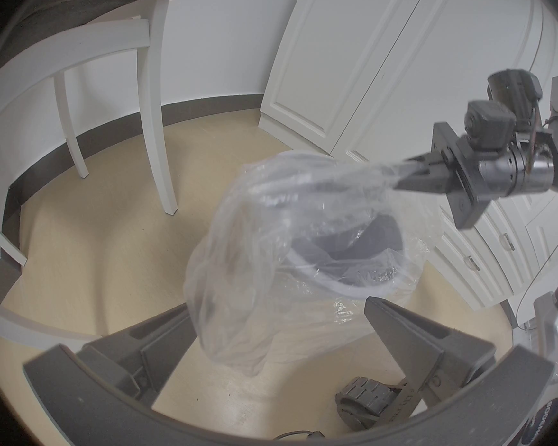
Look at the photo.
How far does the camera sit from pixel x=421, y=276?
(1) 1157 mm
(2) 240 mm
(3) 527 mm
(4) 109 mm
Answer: 3
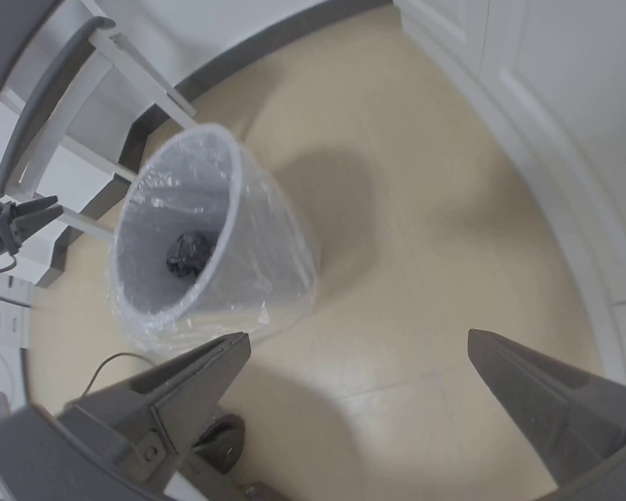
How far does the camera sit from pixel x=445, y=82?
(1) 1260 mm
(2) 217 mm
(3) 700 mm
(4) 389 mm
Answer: 4
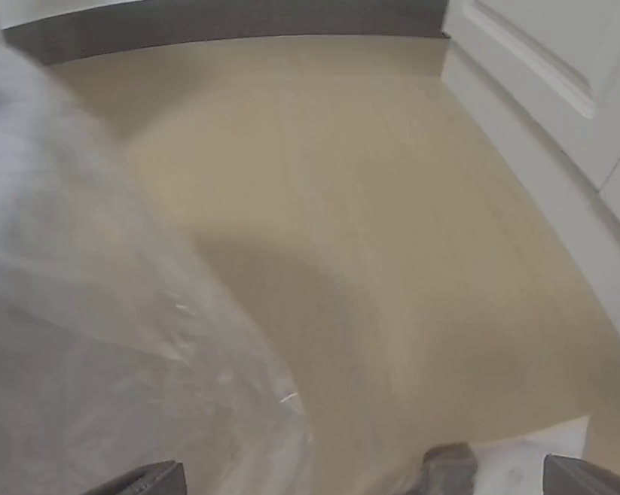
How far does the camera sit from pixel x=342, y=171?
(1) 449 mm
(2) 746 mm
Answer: 1
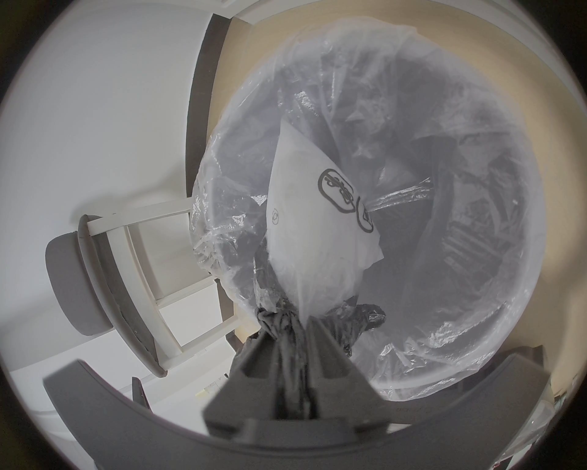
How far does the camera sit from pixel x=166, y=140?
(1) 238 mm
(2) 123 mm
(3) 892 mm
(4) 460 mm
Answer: 4
